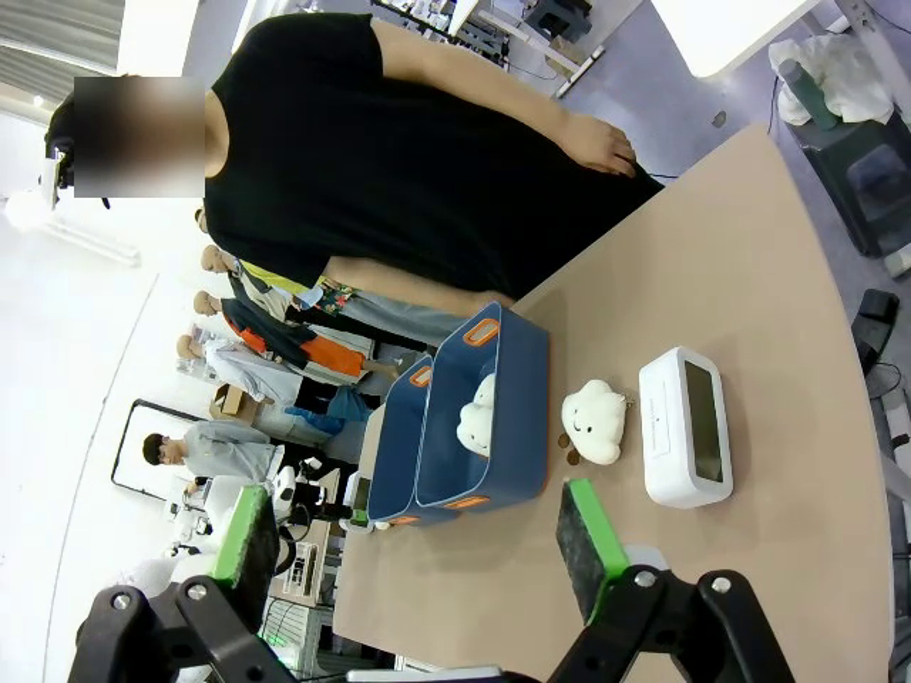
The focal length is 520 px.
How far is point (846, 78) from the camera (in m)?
0.687
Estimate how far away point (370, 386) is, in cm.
385.8
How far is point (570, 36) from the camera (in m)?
2.985
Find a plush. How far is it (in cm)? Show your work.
Pixel: (592, 413)
Edge pixels: (587, 459), (597, 380)
Size in the image = √((597 - 587)² + (459 - 380)²) = 80 px
Actual size ≈ 9.1 cm
Depth = focal length · actual size / size in the image = 520 · 9.1 / 80 = 59.1 cm
